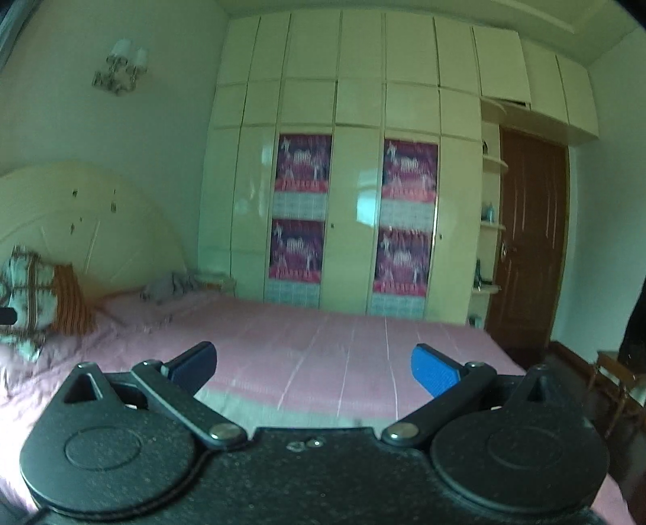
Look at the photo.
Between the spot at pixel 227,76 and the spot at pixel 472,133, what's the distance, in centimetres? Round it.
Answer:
187
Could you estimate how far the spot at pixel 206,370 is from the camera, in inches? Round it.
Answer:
5
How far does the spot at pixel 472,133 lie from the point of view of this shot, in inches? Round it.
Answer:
68
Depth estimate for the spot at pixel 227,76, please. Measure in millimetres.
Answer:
1892
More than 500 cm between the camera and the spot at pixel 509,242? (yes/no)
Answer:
No
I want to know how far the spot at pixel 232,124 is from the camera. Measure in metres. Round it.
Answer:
1.96
